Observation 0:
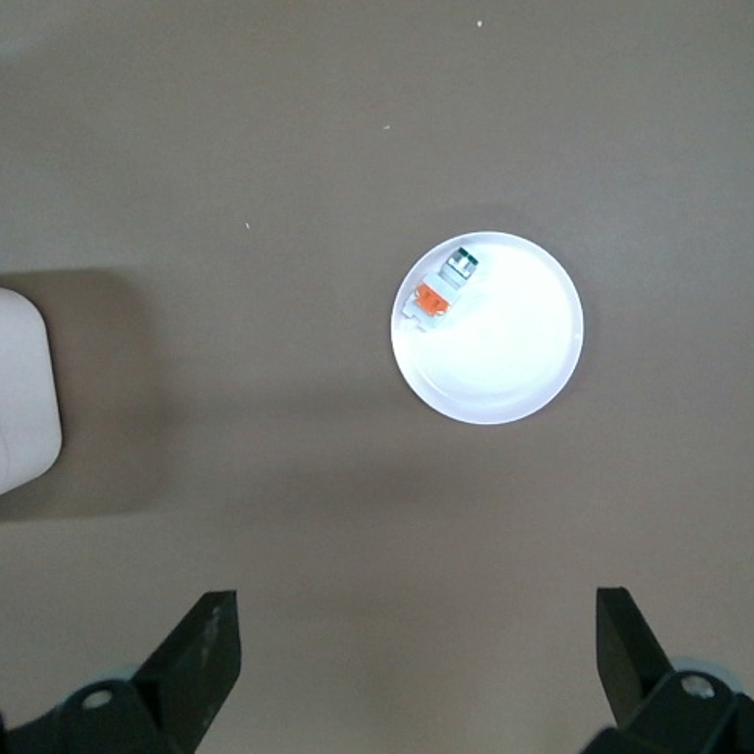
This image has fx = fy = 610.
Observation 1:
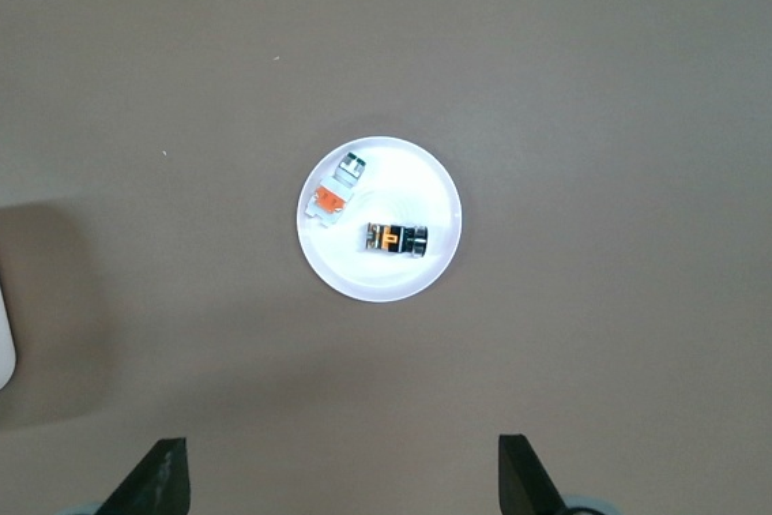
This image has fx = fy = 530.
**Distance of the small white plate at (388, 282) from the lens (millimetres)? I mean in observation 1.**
about 608 mm

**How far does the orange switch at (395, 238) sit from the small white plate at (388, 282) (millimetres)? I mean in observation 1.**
about 58 mm

